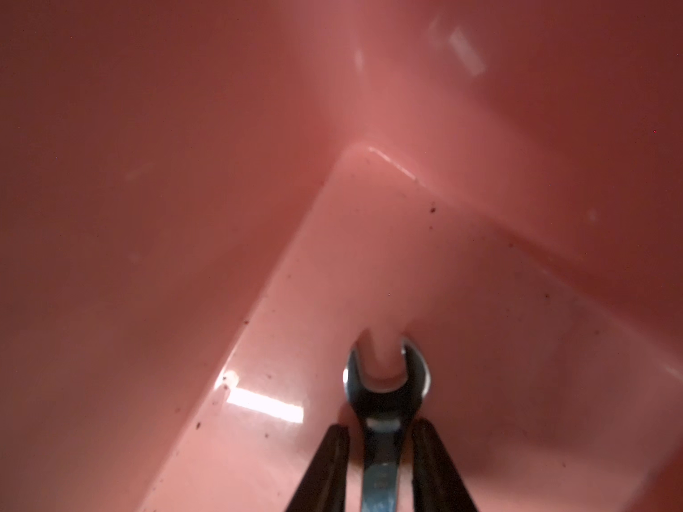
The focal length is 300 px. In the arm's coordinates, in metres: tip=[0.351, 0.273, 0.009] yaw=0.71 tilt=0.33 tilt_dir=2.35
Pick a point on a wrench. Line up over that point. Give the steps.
Wrench: at (385, 411)
Where the gripper would land: (372, 439)
Error right in the picture ≈ 0.003 m
Error up in the picture ≈ 0.010 m
Picture right, in the arm's axes = (cos(yaw), sin(yaw)) = (cos(0.71), sin(0.71)) = (0.758, 0.652)
Picture up, in the arm's axes = (-sin(yaw), cos(yaw)) = (-0.652, 0.758)
Move = error right · picture right + error up · picture up = 0.003 · (0.758, 0.652) + 0.010 · (-0.652, 0.758) = (-0.004, 0.010) m
New position = tip + move = (0.351, 0.273) + (-0.004, 0.010) = (0.347, 0.283) m
Length of the move = √((-0.004)² + 0.010²) = 0.011 m
Already lined up (within 0.02 m)? 0.011 < 0.02, so yes
